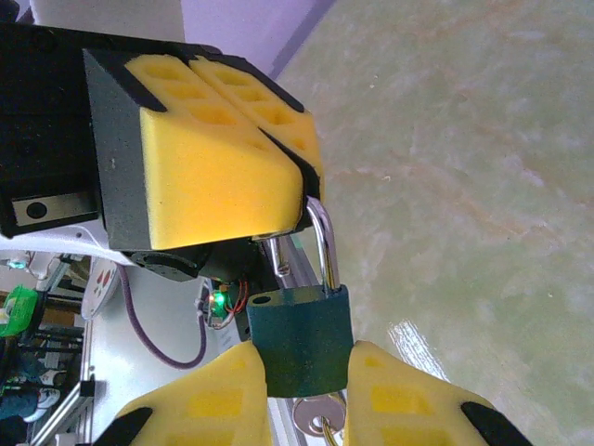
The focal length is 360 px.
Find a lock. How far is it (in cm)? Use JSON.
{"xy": [302, 339], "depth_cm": 8.2}
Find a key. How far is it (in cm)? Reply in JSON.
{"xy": [317, 414], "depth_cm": 9.1}
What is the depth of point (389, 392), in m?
0.07
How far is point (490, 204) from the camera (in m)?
0.26
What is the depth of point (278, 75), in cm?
60.2
